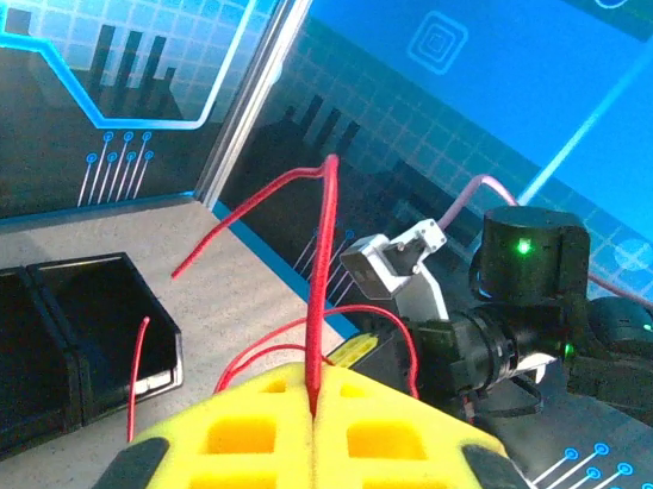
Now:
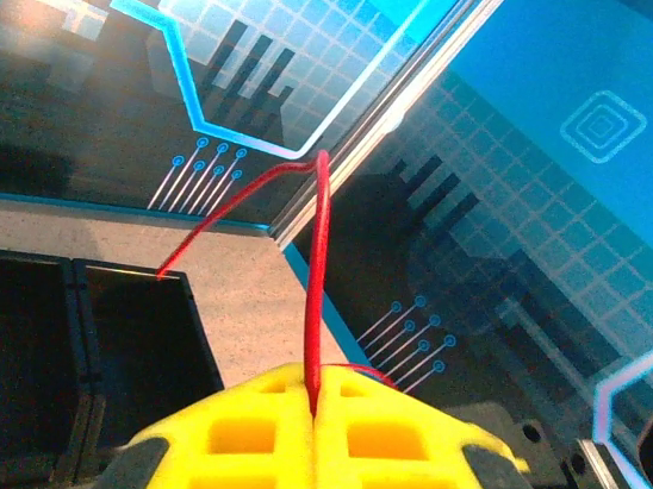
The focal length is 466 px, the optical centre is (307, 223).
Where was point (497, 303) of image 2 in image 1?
[392, 207]
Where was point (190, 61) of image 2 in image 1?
[73, 71]
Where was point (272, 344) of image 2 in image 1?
[218, 289]
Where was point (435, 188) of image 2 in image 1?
[323, 123]
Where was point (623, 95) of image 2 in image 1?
[447, 13]
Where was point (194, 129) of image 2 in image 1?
[97, 127]
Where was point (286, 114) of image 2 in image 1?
[176, 92]
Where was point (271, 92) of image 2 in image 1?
[156, 77]
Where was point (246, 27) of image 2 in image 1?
[114, 29]
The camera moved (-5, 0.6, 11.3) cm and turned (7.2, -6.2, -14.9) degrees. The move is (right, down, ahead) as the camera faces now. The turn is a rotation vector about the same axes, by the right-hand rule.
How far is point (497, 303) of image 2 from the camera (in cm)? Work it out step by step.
Match in image 1: (392, 207)
Lens distortion: small
Without the rotation = (392, 207) rotated by (-7.2, 6.2, 14.9) degrees = (439, 295)
Parallax in x = 439 - 497 = -58 px
Pixels from centre = 439 - 307 = 132 px
Depth = (focal length * move right - pixels from centre * move ahead) / parallax = (466 * (-5) - 132 * 11.3) / (-58) = (-2330 - 1491.6) / (-58) = -3821.6 / (-58) = 65.9 cm
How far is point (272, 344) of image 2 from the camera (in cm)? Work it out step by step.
Match in image 1: (218, 289)
Lens distortion: small
Without the rotation = (218, 289) rotated by (-7.2, 6.2, 14.9) degrees = (246, 329)
Parallax in x = 246 - 272 = -26 px
Pixels from centre = 246 - 307 = -61 px
Depth = (focal length * move right - pixels from centre * move ahead) / parallax = (466 * (-5) - (-61) * 11.3) / (-26) = (-2330 - (-689.3)) / (-26) = -1640.7 / (-26) = 63.1 cm
